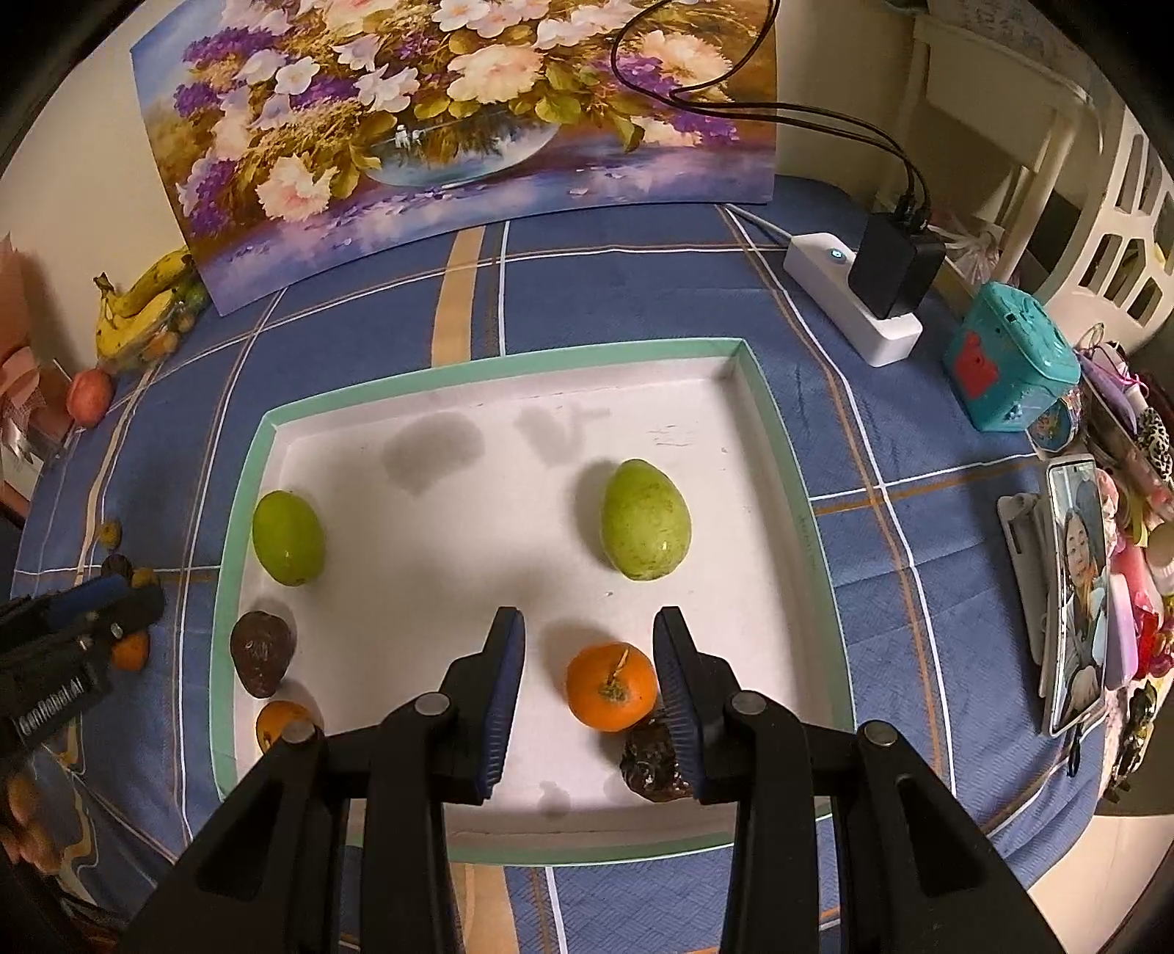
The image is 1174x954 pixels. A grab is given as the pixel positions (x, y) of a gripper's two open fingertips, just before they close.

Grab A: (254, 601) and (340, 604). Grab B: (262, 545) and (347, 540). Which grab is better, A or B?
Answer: B

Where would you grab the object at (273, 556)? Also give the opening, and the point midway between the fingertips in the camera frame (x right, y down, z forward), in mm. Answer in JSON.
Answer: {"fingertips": [[272, 597], [318, 493]], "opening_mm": 65, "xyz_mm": [-160, 22, 210]}

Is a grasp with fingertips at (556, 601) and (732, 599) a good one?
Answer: No

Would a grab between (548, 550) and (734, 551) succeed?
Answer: Yes

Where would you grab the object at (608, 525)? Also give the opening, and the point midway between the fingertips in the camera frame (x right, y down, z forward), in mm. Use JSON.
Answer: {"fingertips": [[577, 530], [707, 528]], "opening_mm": 59, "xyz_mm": [26, 12, 202]}

